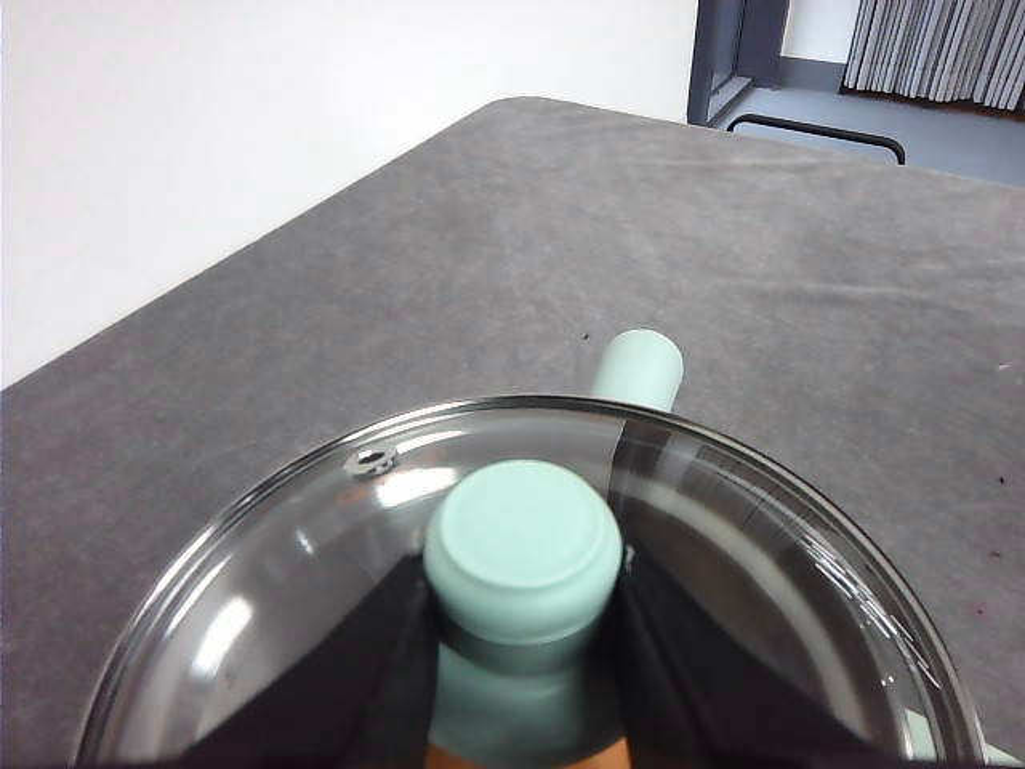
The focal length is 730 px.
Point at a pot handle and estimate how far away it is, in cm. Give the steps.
Pixel: (636, 367)
Opposite edges: (601, 358), (682, 375)
Size in pixels = sqrt((682 - 601)**2 + (375 - 358)**2) = 83 px
Actual size ~ 3.1 cm
Depth = focal length * actual size / size in pixels = 730 * 3.1 / 83 = 27.3 cm
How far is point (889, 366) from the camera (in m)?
0.45
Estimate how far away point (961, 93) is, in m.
2.74
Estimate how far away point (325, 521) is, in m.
0.19
